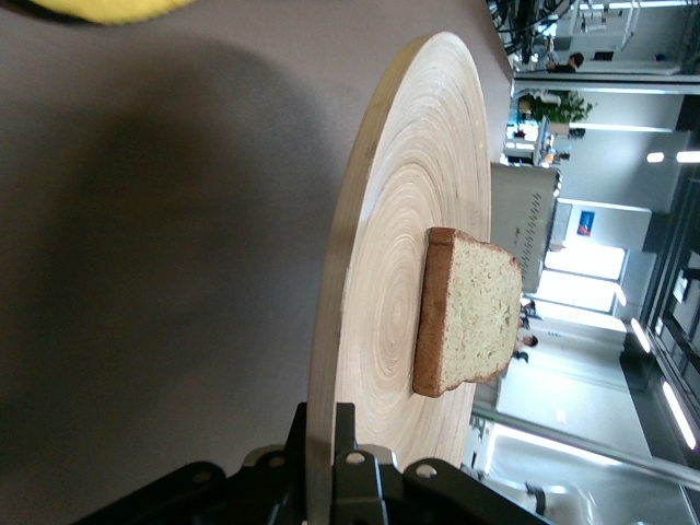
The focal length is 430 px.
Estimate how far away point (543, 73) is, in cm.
126.3
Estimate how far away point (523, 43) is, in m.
1.119
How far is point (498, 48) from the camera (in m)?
0.969
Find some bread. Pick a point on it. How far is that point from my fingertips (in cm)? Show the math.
Where the fingertips would meet: at (326, 427), depth ≈ 16.4 cm
Bread: at (473, 278), depth ≈ 27.6 cm
Ahead = object depth - fingertip depth = 27.6 - 16.4 = 11.2 cm
Right of the fingertips ≈ 8.8 cm
Down from the fingertips ≈ -5.5 cm
Straight-line distance = sqrt(ahead^2 + right^2 + down^2) = sqrt(11.2^2 + 8.8^2 + (-5.5)^2) = 15.3 cm
